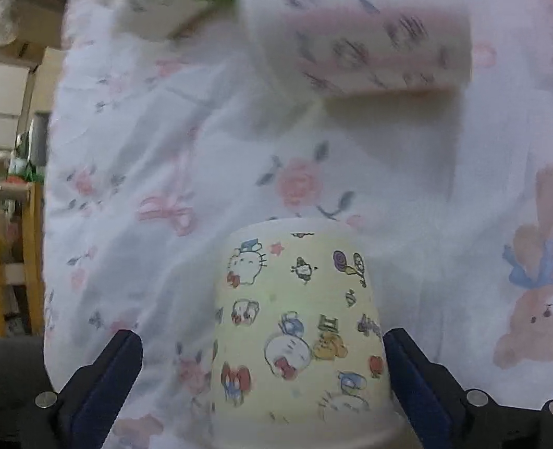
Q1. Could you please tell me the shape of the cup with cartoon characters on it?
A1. It is a rounded, tapered cylinder that is narrower at the end farther from the gripper.

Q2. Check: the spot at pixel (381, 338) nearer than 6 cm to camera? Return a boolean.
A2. False

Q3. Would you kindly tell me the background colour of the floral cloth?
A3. White or off-white

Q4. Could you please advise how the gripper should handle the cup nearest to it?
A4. Close the fingers gently around its sides, using only light force so that it isn't crushed.

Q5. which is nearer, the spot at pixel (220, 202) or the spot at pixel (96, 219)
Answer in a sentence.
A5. It looks like the spot at pixel (220, 202) is nearer.

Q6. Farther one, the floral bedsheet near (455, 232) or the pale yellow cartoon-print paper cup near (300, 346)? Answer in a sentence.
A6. The floral bedsheet is deeper.

